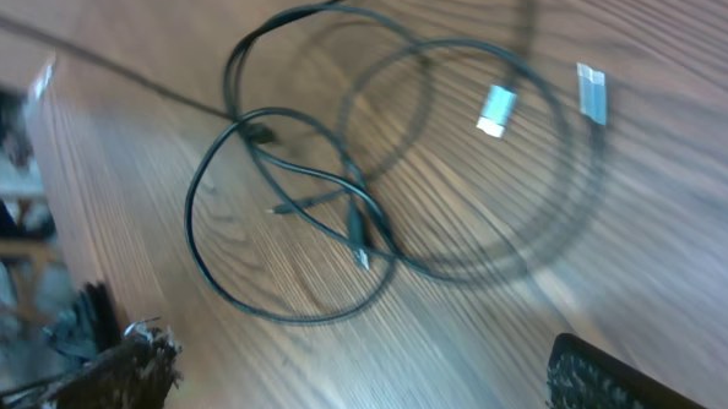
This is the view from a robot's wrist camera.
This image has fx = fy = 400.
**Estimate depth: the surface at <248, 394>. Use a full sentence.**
The surface at <248, 394> has a depth from the camera of 32.2 centimetres.

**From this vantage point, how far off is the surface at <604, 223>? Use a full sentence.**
The camera is separated from the surface at <604, 223> by 21.2 centimetres.

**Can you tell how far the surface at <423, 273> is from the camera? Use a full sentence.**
Relative to the camera, the surface at <423, 273> sits at a depth of 26.1 centimetres.

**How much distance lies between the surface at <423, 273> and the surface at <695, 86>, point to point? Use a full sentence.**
The Euclidean distance from the surface at <423, 273> to the surface at <695, 86> measures 17.9 centimetres.

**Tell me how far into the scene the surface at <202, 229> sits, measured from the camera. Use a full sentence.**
The surface at <202, 229> lies at roughly 38.4 centimetres from the camera.

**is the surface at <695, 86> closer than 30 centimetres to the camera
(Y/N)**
Y.

